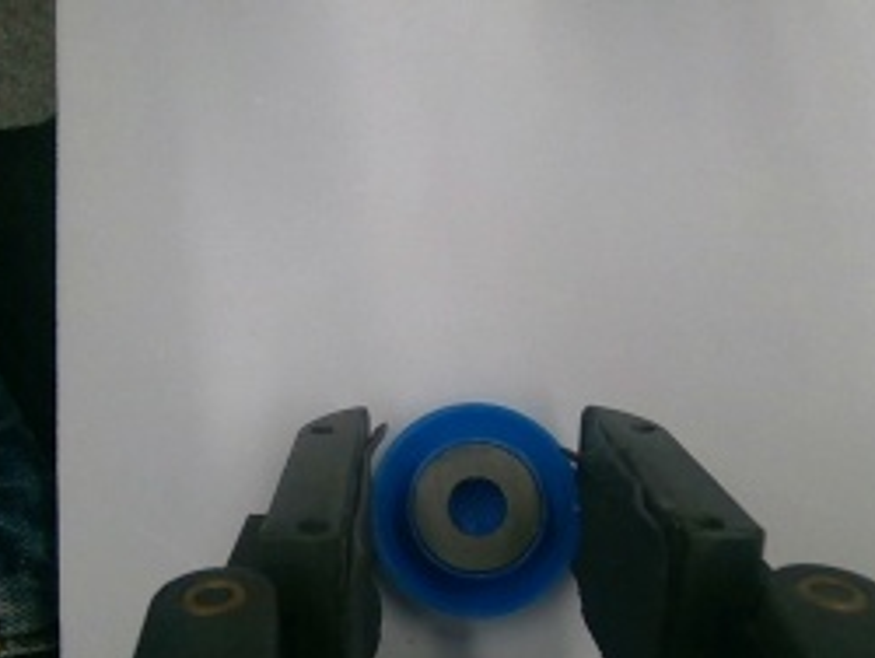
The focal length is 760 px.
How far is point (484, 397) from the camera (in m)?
0.114
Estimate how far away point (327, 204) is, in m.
0.120
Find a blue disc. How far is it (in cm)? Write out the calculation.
Position in the image: (474, 477)
Endpoints: (464, 407), (485, 616)
Span in the image = sqrt((485 - 464)**2 + (616 - 407)**2) = 210 px
Actual span ~ 2.9 cm
Depth = focal length * actual span / span in the image = 760 * 2.9 / 210 = 10.5 cm
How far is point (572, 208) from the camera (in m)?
0.120
